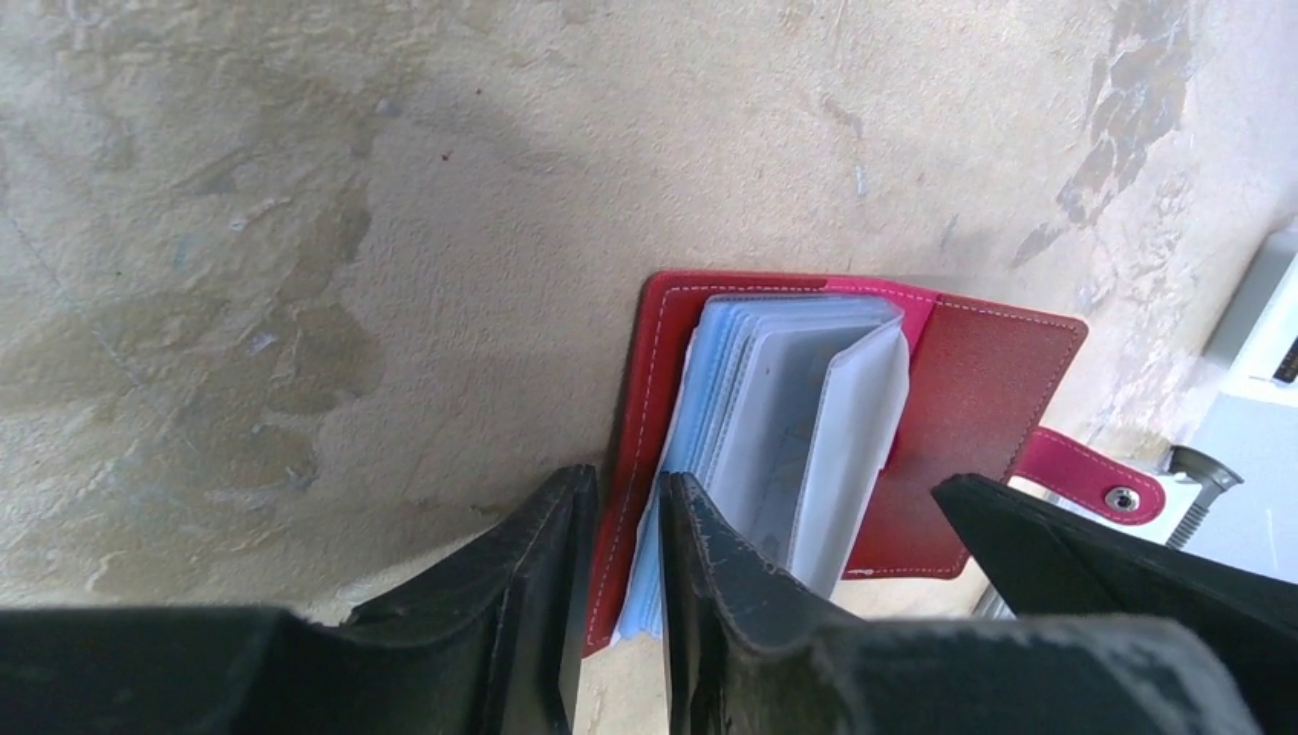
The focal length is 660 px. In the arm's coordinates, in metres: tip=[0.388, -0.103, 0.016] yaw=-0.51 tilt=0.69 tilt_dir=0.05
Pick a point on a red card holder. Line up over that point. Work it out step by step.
Red card holder: pixel (994, 351)
Going straight down, the gripper lands at: (614, 472)
Offset right in the picture ≈ 0.122 m
Offset up in the picture ≈ 0.004 m
Picture right, in the arm's axes = (cos(yaw), sin(yaw)) = (cos(-0.51), sin(-0.51)) = (0.873, -0.488)
Picture up, in the arm's axes = (-sin(yaw), cos(yaw)) = (0.488, 0.873)
Move = offset right × picture right + offset up × picture up = 0.122 × (0.873, -0.488) + 0.004 × (0.488, 0.873) = (0.108, -0.056) m
Target = tip + move = (0.388, -0.103) + (0.108, -0.056) = (0.496, -0.159) m
Length of the move = √(0.108² + (-0.056)²) = 0.122 m
Lined up to begin with (within 0.02 m)? 0.122 ≥ 0.02, so no
